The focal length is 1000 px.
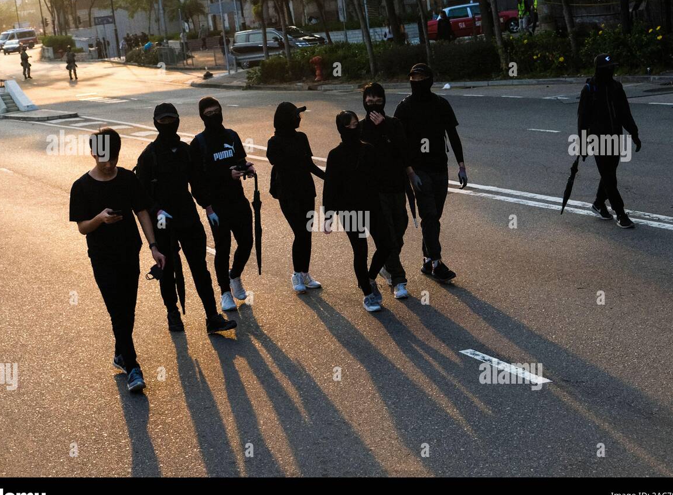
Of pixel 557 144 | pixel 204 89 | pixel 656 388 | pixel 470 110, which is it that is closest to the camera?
pixel 656 388

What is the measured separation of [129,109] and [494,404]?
28057 mm

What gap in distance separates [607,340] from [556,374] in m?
0.78

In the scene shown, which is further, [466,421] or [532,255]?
[532,255]

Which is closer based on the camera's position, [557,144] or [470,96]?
[557,144]

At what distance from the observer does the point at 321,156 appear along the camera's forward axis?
18.0m

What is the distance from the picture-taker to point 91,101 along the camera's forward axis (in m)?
38.1

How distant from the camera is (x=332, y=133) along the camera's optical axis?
2097 centimetres

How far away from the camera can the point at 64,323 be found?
926 cm

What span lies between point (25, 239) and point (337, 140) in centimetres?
806

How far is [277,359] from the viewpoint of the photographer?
25.3 ft

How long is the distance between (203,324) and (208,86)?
1347 inches

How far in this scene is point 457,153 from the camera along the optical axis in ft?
31.0

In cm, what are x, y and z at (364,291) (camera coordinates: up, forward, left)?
(-38, 869, -24)

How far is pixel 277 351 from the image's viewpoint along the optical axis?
7.92 meters

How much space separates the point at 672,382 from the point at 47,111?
104 ft

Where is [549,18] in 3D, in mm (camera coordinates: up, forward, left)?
(7361, 32193, -6834)

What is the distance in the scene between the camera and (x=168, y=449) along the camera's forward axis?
6.17 metres

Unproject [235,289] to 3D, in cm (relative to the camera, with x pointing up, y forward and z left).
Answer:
(-39, 945, 95)

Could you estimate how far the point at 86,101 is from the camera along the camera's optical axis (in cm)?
3828

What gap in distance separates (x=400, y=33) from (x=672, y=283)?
3130cm
